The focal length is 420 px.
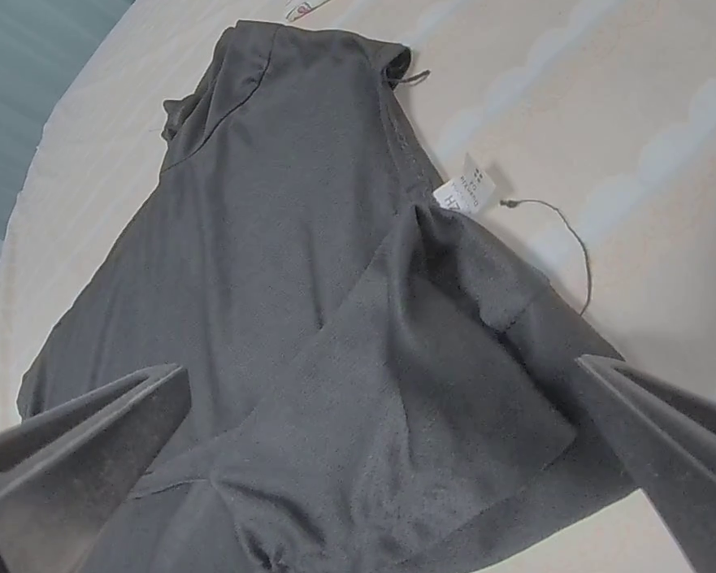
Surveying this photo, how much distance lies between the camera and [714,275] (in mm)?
114

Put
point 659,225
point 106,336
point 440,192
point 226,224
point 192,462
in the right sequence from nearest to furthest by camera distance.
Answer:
point 659,225
point 440,192
point 192,462
point 226,224
point 106,336

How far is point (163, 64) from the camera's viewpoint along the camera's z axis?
506mm

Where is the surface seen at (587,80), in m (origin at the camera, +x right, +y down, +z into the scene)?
(0.101, -0.083, 0.152)

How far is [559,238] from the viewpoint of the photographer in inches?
5.95

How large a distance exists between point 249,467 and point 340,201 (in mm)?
140

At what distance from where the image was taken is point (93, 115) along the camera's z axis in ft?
2.30

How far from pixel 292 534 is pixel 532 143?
0.647ft

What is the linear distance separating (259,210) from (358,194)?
8.0 centimetres

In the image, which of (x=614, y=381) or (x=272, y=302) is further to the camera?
(x=272, y=302)

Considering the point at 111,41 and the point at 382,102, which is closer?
the point at 382,102

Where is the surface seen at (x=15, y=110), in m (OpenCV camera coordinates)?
(-1.584, -0.687, 1.482)

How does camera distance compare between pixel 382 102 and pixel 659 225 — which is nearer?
pixel 659 225

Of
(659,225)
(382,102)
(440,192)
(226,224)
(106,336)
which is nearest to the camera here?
(659,225)

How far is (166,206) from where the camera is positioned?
0.34 m

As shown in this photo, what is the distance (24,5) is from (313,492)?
1.94m

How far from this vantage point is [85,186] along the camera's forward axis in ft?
1.83

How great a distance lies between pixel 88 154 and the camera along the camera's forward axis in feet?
2.00

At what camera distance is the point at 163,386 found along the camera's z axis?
0.09 meters

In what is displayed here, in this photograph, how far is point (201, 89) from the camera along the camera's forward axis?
36.7 centimetres

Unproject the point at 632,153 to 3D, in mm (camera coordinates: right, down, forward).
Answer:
(106, -45, 137)

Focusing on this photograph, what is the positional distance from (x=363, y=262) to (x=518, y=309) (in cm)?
8.3

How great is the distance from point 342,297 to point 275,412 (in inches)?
2.44
